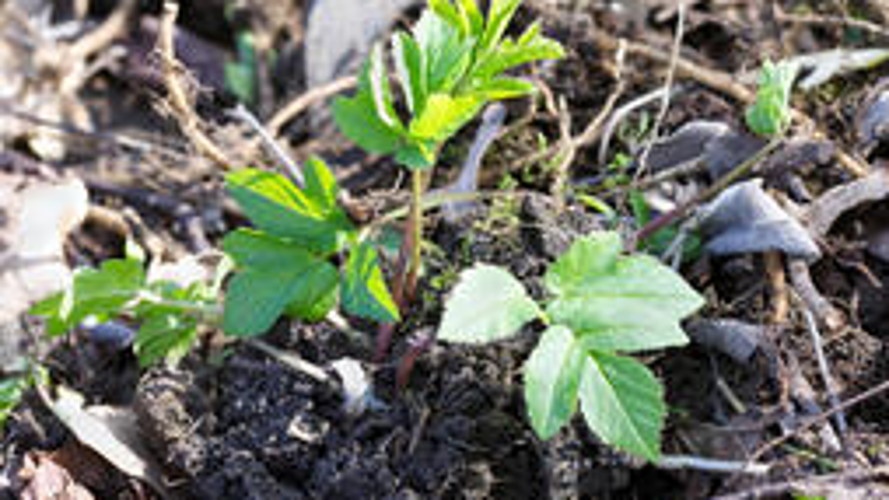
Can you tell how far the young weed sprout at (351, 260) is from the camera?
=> 48 centimetres, roughly.
